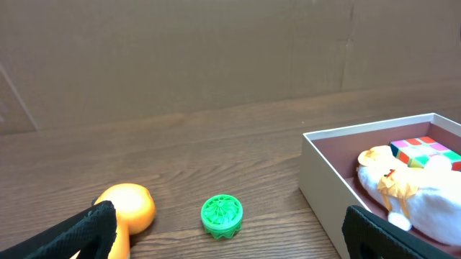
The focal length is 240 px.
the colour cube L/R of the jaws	right
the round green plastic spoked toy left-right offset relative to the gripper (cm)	left 1.1
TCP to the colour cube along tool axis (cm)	18.8
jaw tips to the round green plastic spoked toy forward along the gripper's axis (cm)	14.5
